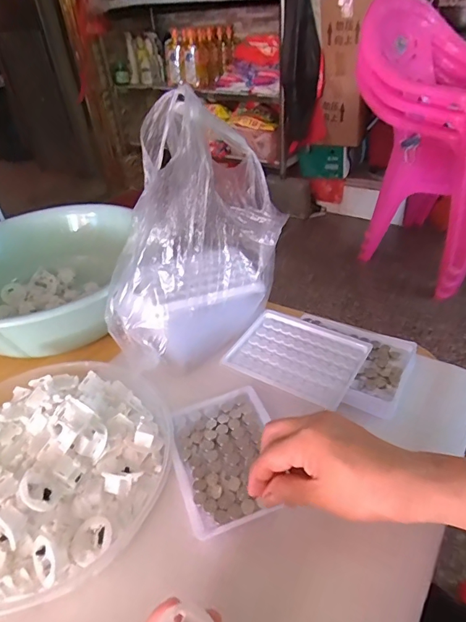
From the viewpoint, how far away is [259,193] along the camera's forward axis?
1.475 ft

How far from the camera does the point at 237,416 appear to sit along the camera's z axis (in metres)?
0.413

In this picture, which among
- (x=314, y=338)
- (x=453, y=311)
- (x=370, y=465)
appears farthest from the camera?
(x=453, y=311)

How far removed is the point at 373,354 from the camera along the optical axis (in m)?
0.451

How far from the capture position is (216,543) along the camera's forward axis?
334 mm

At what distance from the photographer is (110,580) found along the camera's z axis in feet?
1.055

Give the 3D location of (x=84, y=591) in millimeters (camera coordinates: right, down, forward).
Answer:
(-108, 204, 315)

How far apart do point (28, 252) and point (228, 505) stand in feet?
1.613

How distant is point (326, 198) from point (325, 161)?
0.201m

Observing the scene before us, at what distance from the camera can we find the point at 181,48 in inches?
95.87

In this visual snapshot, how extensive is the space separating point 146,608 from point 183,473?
0.321ft

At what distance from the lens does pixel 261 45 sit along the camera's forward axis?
233.7 centimetres

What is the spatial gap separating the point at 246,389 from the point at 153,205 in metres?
0.203

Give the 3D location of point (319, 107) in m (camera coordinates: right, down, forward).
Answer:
(0.433, -1.021, 2.178)

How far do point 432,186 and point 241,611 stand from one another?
1.687m

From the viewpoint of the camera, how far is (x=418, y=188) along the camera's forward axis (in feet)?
5.647

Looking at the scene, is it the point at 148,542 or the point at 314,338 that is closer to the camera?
the point at 148,542

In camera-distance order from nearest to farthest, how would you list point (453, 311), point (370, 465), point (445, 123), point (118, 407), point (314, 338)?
point (370, 465) < point (118, 407) < point (314, 338) < point (445, 123) < point (453, 311)

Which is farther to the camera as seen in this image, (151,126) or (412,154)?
(412,154)

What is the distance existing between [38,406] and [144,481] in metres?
0.132

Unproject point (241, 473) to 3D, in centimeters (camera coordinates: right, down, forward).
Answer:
(0.8, 13.6, 36.4)

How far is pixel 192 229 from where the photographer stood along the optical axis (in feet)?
1.301

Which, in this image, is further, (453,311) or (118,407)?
(453,311)
